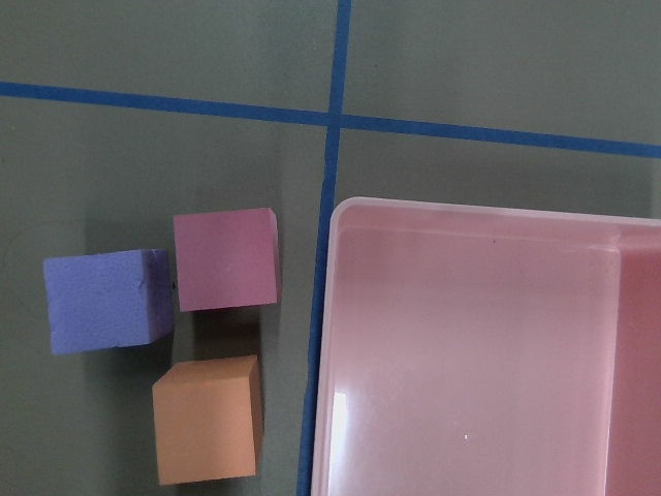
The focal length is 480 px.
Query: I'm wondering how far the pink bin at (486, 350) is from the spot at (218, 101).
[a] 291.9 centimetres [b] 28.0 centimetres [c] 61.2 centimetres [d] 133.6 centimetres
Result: [b]
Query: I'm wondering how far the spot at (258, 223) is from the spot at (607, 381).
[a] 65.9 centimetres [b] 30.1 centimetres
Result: [b]
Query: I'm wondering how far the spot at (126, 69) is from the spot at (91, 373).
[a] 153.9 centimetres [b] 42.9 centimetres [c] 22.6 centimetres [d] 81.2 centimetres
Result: [c]
